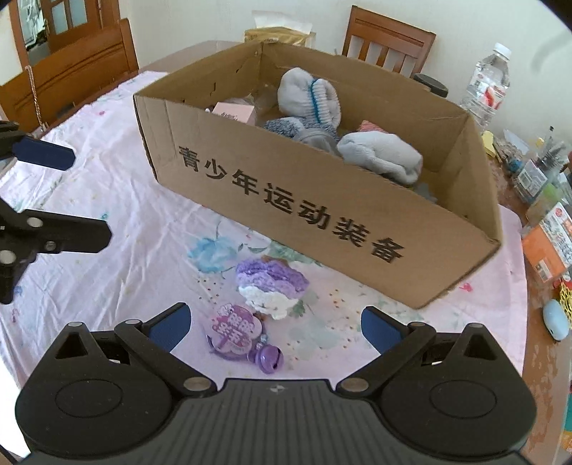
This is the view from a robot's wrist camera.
Along the viewing direction, how far away is the point at column 356, row 218?
Answer:
around 6.4 inches
The point at column 106, row 49 nearer to the lens than the point at column 101, row 248? Answer yes or no.
Answer:
no
I wonder if the point at column 445, row 350 is further away from the camera than the point at column 163, row 210. Answer yes or no.
Answer:
no
Straight-line distance, the point at column 246, row 239 to the point at column 163, row 210?
Answer:
around 3.5 inches
Which object lies further away from the lens, the point at column 246, row 239 or the point at column 204, row 128?
Answer:
the point at column 246, row 239
